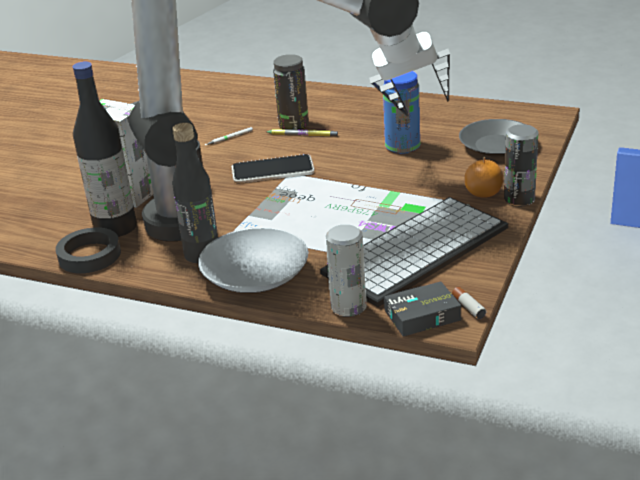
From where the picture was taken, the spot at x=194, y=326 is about 10.0 ft away.
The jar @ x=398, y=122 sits 6.2 ft from the camera.
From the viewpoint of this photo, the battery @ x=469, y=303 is 4.9 ft away.
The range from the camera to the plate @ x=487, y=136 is 6.5 ft.
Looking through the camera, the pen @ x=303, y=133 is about 6.6 ft away.
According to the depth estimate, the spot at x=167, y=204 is 5.6 ft from the camera.
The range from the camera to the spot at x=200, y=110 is 7.1 ft.
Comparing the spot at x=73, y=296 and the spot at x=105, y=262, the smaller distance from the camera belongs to the spot at x=105, y=262.
